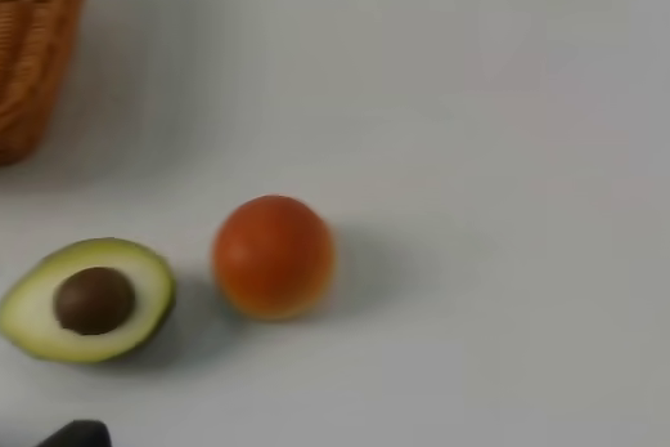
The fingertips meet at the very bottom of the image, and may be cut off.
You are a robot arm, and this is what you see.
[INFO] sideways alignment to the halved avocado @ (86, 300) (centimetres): left by 15
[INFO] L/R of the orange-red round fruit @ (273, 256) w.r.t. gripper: left
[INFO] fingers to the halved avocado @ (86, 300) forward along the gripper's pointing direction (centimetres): 24
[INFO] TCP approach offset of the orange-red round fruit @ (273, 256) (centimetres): 26
